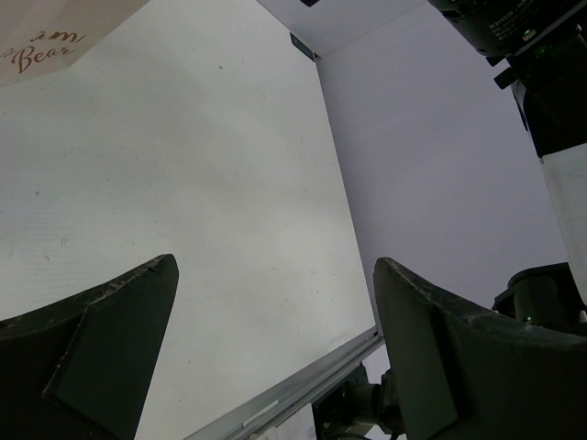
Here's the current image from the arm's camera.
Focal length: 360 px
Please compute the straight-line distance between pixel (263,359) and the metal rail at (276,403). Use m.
Around 0.061 meters
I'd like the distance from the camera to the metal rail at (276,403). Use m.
Around 0.478 meters
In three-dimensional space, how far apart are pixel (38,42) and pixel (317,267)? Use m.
Around 0.506 meters
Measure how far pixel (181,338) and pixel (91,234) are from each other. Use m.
Around 0.141 meters
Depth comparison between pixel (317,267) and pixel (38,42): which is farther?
Pixel (317,267)
